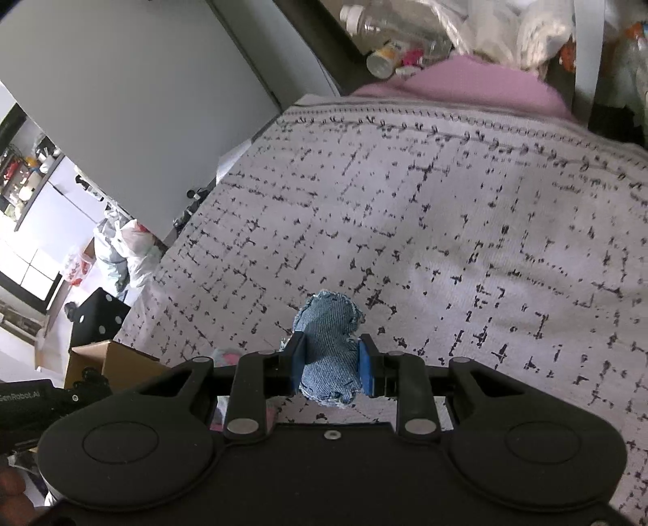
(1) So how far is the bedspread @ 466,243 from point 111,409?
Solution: 0.253m
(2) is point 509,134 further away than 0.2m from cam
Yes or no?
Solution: Yes
